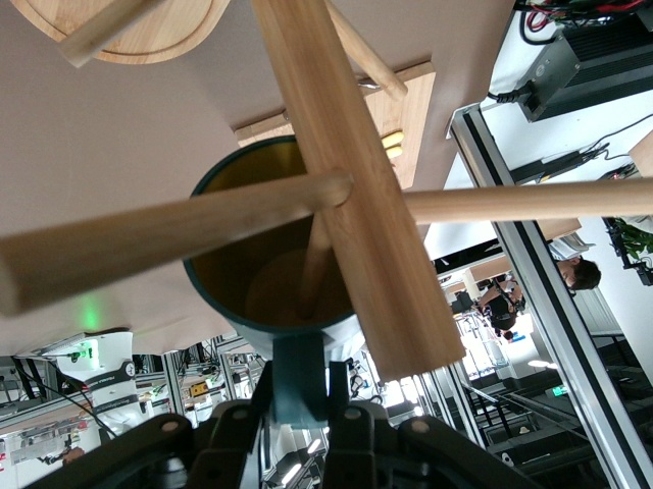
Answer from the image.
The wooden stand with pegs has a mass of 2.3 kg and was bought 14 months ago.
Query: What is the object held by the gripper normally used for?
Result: Holding drinks
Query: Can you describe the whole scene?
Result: A dark gripper at the bottom edge is at the handle of a mug, with a wooden post and its round pegs crossing in front of it. Behind them is a plain tabletop with a round wooden piece and a wooden board on it. Metal framing, cables, equipment and people can be seen in the busy room beyond.
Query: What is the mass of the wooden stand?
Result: The wooden stand has a mass of 2.3 kg.
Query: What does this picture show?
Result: A gripper's view of a mug behind a wooden stand with round pegs, above a pale tabletop in a busy workshop or lab.
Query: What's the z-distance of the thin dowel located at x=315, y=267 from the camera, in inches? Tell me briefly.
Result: The thin dowel located at x=315, y=267 sits 5.8in from the camera.
